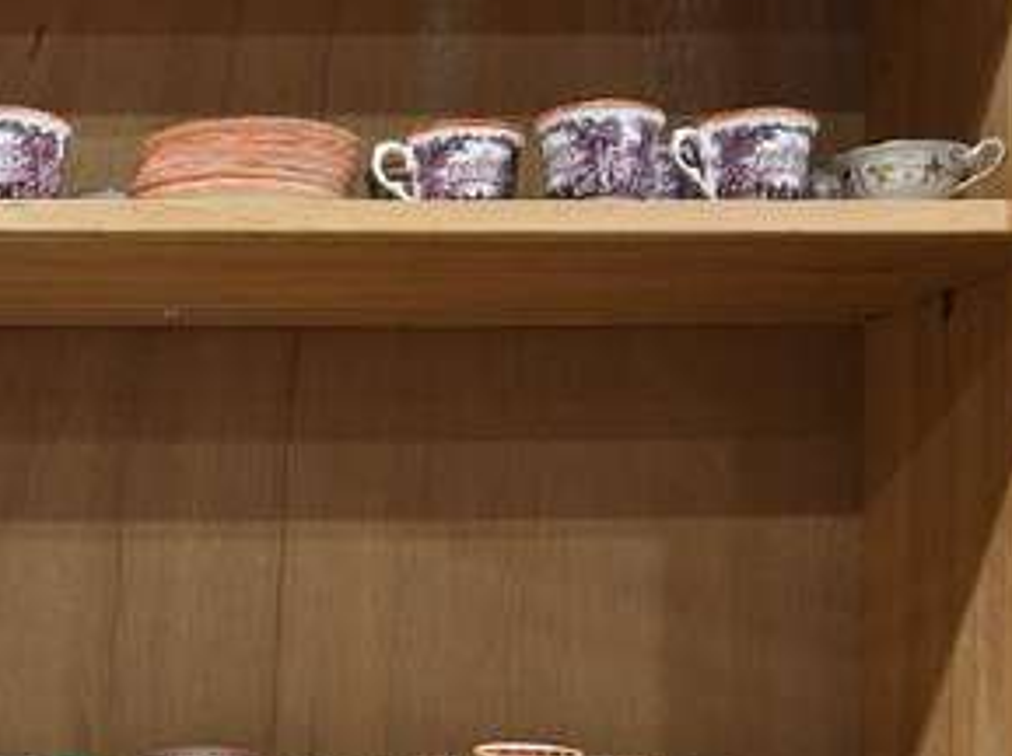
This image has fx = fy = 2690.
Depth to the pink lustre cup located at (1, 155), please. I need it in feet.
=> The pink lustre cup located at (1, 155) sits about 5.9 feet away.
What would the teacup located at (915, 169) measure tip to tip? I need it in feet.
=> 0.4 feet end to end.
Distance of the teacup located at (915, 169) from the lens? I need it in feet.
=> Depth: 6.0 feet.
